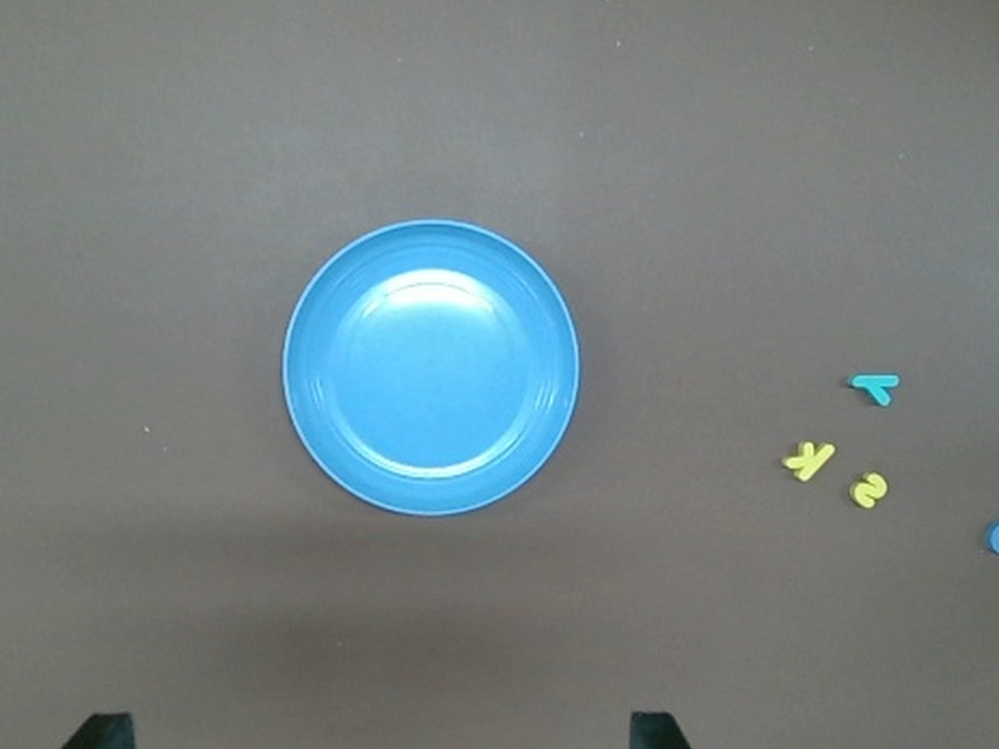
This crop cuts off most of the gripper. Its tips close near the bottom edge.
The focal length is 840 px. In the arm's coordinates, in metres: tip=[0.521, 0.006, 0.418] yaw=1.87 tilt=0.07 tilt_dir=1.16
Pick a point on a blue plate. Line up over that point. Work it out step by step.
Blue plate: at (428, 352)
Going straight down, the gripper lands at: (391, 426)
Error right in the picture ~ 0.027 m
Error up in the picture ~ 0.049 m
Picture right, in the arm's axes = (cos(yaw), sin(yaw)) = (cos(1.87), sin(1.87)) = (-0.295, 0.956)
Picture up, in the arm's axes = (-sin(yaw), cos(yaw)) = (-0.956, -0.295)
Move = error right * picture right + error up * picture up = 0.027 * (-0.295, 0.956) + 0.049 * (-0.956, -0.295) = (-0.055, 0.011) m
Target = tip + move = (0.521, 0.006) + (-0.055, 0.011) = (0.466, 0.017) m
Distance to move = sqrt((-0.055)**2 + 0.011**2) = 0.056 m
Lined up to begin with (within 0.02 m)? 0.056 >= 0.02, so no
